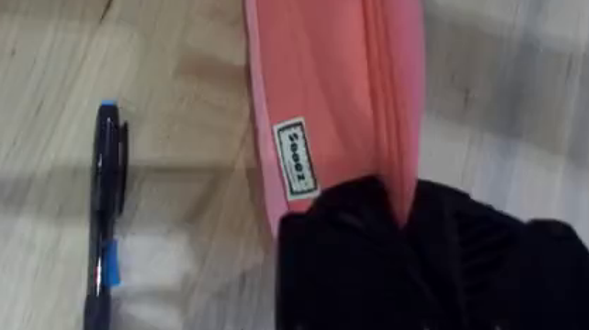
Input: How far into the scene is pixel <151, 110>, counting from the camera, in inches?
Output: 10.5
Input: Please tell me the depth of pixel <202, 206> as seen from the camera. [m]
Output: 0.266
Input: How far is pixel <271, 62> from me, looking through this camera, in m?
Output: 0.234
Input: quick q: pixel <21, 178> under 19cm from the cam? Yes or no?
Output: no
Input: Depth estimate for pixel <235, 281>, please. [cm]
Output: 26.5
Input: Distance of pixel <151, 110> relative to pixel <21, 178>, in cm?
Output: 7.2
